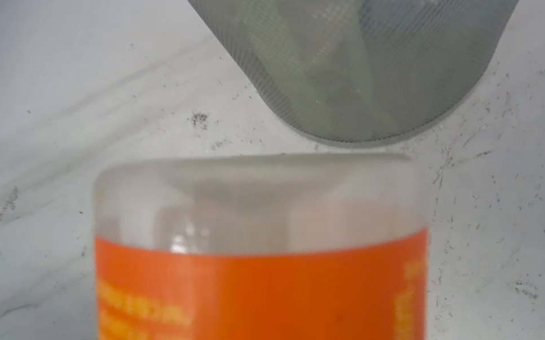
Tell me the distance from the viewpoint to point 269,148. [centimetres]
35
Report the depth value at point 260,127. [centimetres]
36
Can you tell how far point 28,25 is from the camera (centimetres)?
52
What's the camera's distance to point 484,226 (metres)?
0.28
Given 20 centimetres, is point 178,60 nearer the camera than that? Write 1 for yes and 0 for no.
0
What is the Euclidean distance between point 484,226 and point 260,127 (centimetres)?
20
